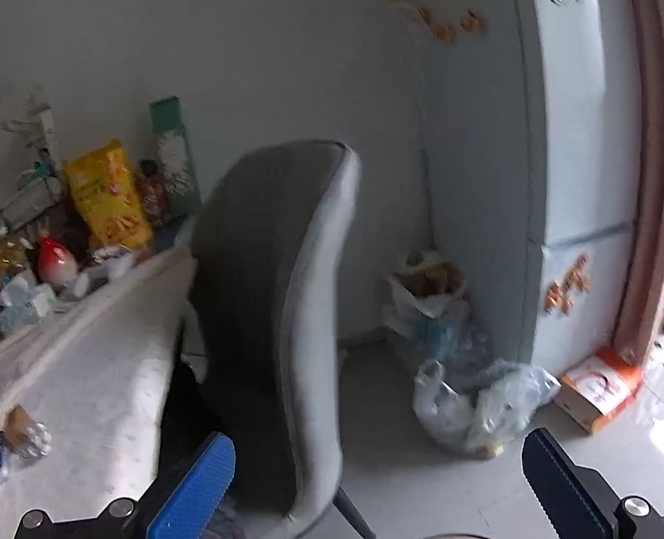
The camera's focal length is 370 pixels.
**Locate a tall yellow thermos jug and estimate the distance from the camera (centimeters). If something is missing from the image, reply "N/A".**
N/A

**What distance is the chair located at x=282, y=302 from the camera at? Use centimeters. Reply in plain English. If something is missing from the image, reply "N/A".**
35.4 cm from the camera.

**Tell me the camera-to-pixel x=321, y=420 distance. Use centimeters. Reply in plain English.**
Close to 40.4 cm.

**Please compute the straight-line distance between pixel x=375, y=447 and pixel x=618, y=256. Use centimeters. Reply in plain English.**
~92.9 cm

